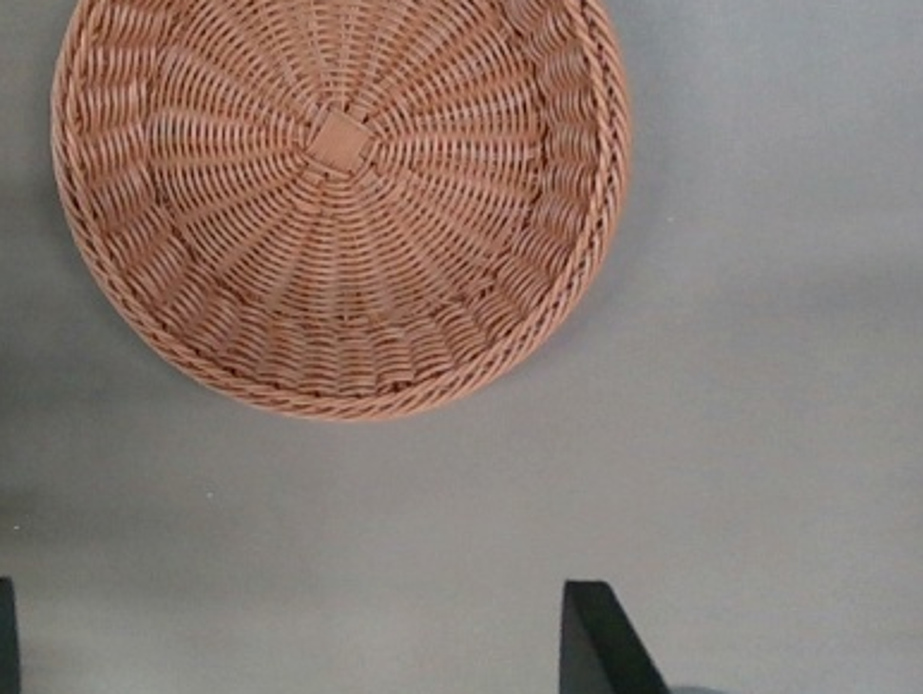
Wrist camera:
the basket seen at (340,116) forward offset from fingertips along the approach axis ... 14 inches
